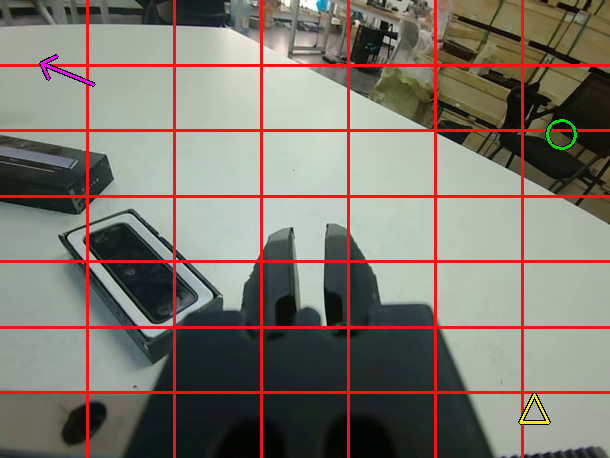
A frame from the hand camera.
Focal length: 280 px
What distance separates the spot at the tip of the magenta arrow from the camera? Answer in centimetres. The depth is 41.7 cm.
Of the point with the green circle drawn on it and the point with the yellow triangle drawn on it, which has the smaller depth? The point with the yellow triangle drawn on it is the nearer one.
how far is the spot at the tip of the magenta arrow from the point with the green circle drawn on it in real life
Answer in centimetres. Close to 259.9 cm.
